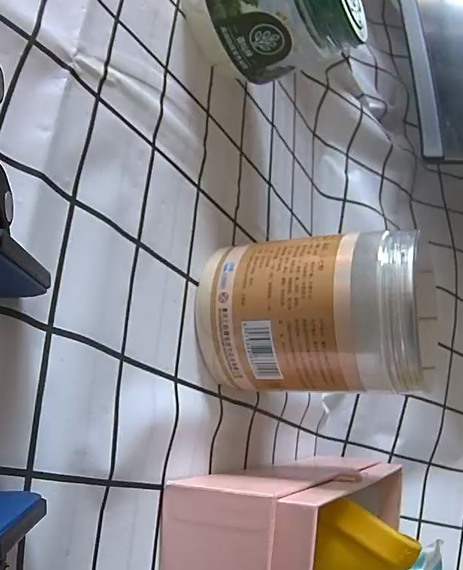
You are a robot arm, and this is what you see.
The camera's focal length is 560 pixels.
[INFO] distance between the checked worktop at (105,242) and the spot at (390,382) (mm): 130
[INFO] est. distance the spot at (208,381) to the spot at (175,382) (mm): 28
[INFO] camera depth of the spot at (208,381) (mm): 259
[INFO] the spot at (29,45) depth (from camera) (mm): 172
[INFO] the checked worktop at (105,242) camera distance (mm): 203
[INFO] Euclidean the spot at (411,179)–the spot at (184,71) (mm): 293
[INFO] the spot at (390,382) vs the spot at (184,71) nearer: spot at (390,382)
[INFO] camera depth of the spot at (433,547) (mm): 256
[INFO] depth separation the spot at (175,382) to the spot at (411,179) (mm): 260
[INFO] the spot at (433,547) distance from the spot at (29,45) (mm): 291
